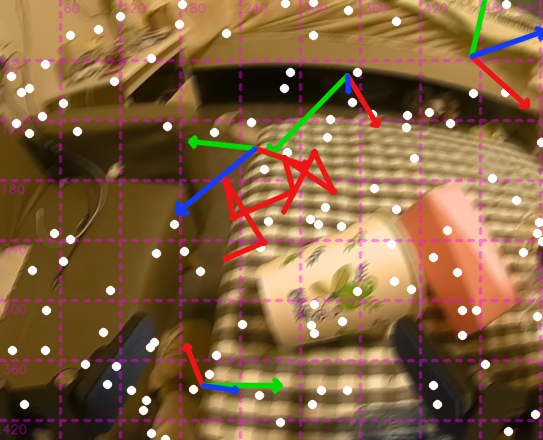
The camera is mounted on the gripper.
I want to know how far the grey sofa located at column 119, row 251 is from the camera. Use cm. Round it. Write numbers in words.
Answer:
Forty-eight centimetres.
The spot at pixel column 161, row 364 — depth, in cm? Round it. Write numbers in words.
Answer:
Forty-nine centimetres.
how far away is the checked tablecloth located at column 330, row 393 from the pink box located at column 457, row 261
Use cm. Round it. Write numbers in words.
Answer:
Eleven centimetres.
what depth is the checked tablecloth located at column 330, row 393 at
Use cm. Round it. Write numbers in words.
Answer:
Fifteen centimetres.
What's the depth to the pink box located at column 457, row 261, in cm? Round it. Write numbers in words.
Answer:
Fifteen centimetres.
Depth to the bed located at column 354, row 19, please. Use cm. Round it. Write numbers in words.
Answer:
Eighty-seven centimetres.
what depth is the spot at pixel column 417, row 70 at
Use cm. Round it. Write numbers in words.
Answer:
Ninety-six centimetres.
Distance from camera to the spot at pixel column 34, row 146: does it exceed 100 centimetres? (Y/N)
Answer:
N.
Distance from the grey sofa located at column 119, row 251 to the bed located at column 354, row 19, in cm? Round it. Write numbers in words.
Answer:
One hundred eight centimetres.
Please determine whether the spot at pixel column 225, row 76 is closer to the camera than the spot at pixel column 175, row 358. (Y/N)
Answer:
N.
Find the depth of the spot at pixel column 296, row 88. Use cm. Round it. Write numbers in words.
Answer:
One hundred forty centimetres.
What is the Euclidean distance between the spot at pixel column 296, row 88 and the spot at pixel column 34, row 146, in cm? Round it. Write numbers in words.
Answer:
One hundred twenty-four centimetres.
